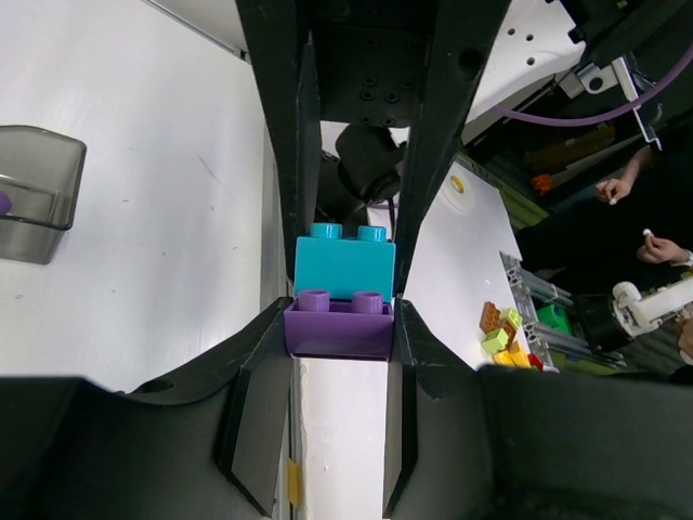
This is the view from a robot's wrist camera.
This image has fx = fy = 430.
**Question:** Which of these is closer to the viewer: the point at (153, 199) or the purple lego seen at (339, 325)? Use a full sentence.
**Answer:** For the point at (153, 199) versus the purple lego seen at (339, 325), closer to the camera is the purple lego seen at (339, 325).

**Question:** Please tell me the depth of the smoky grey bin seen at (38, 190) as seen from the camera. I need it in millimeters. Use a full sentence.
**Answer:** In this image, the depth of the smoky grey bin seen at (38, 190) is roughly 342 millimeters.

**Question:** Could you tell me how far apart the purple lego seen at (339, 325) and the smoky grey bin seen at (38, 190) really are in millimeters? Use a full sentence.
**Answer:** The straight-line distance between the purple lego seen at (339, 325) and the smoky grey bin seen at (38, 190) is 340 millimeters.

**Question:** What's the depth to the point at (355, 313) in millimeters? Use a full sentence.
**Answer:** The scene depth at the point at (355, 313) is 125 millimeters.

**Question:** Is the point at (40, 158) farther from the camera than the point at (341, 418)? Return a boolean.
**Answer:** false

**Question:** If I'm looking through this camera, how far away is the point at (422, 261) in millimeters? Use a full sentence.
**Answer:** Seen from the camera, the point at (422, 261) lies at a depth of 666 millimeters.

